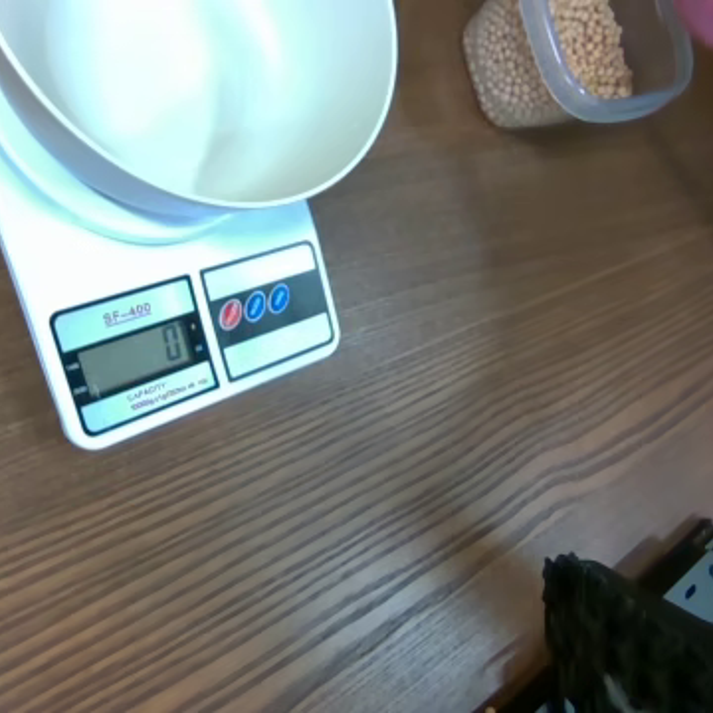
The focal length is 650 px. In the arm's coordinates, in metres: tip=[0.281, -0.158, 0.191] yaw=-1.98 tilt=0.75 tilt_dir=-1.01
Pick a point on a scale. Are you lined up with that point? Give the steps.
Scale: pixel (179, 309)
Where the gripper would land, going straight down: (38, 493)
Error right in the image ≈ 0.054 m
Error up in the image ≈ 0.082 m
Image right, in the arm's axes = (cos(yaw), sin(yaw)) = (cos(-1.98), sin(-1.98)) = (-0.398, -0.917)
Image up, in the arm's axes = (-sin(yaw), cos(yaw)) = (0.917, -0.398)
Move = error right × image right + error up × image up = 0.054 × (-0.398, -0.917) + 0.082 × (0.917, -0.398) = (0.054, -0.082) m
Target = tip + move = (0.281, -0.158) + (0.054, -0.082) = (0.335, -0.240) m
Length of the move = √(0.054² + (-0.082)²) = 0.098 m
Lined up (within 0.02 m)? 0.098 ≥ 0.02, so no
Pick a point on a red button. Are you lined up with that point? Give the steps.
Red button: pixel (232, 309)
Where the gripper would land, going straight down: (38, 493)
Error right in the image ≈ 0.081 m
Error up in the image ≈ 0.085 m
Image right, in the arm's axes = (cos(yaw), sin(yaw)) = (cos(-1.98), sin(-1.98)) = (-0.398, -0.917)
Image up, in the arm's axes = (-sin(yaw), cos(yaw)) = (0.917, -0.398)
Move = error right × image right + error up × image up = 0.081 × (-0.398, -0.917) + 0.085 × (0.917, -0.398) = (0.046, -0.108) m
Target = tip + move = (0.281, -0.158) + (0.046, -0.108) = (0.327, -0.266) m
Length of the move = √(0.046² + (-0.108)²) = 0.117 m
Lined up (within 0.02 m)? 0.117 ≥ 0.02, so no
